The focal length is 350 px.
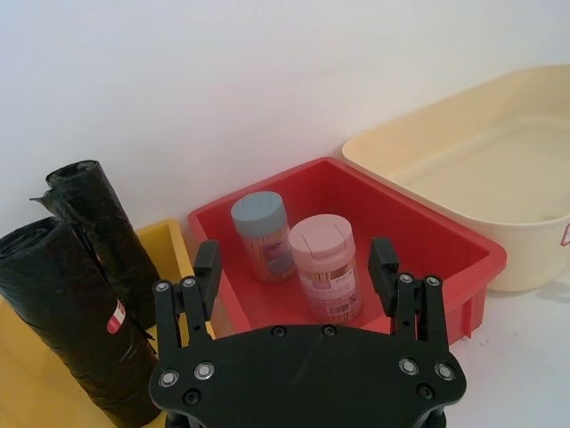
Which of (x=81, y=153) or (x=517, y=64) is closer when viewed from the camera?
(x=81, y=153)

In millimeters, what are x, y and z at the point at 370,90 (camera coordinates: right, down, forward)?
(106, -153, 429)

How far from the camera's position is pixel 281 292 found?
0.35 meters

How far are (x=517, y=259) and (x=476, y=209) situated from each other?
0.15 m

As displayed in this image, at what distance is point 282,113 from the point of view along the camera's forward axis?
0.39 metres

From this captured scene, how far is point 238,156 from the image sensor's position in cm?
38.5

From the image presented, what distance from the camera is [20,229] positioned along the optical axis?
0.673 feet

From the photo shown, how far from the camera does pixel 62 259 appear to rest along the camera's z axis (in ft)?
0.64

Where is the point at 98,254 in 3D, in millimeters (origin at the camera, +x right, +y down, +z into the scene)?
(-159, 34, 298)

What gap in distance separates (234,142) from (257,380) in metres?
0.31

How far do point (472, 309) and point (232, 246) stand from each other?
0.25 meters

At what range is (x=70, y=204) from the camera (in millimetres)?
274

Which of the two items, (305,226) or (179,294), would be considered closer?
(179,294)

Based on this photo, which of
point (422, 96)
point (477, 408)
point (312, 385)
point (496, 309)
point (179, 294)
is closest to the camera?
point (312, 385)

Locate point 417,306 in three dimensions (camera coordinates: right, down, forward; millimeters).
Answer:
(55, 37, 143)

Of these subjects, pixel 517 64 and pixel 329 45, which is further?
pixel 517 64

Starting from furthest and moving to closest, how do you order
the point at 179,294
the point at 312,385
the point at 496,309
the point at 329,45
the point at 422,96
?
1. the point at 422,96
2. the point at 329,45
3. the point at 496,309
4. the point at 179,294
5. the point at 312,385

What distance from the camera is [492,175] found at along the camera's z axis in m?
0.46

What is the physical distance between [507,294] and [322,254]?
0.561 feet

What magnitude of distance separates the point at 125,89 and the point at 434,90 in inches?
15.38

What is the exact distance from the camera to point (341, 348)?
10.9cm

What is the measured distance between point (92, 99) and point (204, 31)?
0.385ft

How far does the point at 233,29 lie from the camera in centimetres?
33.3
